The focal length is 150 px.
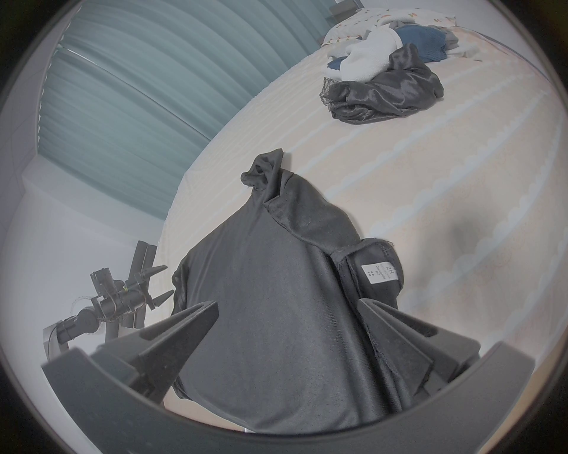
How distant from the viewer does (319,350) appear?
13.0 cm

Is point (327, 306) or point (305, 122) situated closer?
point (327, 306)

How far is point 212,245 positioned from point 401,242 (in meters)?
0.35

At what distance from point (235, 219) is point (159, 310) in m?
0.55

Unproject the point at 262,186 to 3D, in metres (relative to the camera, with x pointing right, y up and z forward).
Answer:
(-0.040, 0.078, 0.284)

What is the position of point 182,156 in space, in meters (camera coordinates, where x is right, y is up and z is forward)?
(-1.112, 0.777, 1.410)

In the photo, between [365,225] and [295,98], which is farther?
[295,98]

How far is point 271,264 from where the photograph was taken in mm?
212

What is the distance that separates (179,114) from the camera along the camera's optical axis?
3.437 feet

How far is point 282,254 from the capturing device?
0.20m

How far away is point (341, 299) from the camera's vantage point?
137 mm

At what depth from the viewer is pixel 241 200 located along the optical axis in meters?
0.34

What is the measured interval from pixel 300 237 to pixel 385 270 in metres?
0.10

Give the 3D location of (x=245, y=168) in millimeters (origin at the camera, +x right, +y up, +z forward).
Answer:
(-101, 158, 393)

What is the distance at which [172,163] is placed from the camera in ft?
4.72

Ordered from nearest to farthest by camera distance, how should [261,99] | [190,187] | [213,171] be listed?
[213,171], [261,99], [190,187]

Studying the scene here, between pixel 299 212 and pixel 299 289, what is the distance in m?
0.10

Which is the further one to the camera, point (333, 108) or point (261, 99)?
point (261, 99)

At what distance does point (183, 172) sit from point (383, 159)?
2021 mm

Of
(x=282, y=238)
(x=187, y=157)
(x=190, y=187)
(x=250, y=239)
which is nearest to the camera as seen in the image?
(x=282, y=238)

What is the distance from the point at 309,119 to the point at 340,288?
1.138ft

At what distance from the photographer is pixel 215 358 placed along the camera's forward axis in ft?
0.69

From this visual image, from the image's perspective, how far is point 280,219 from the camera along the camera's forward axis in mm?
205
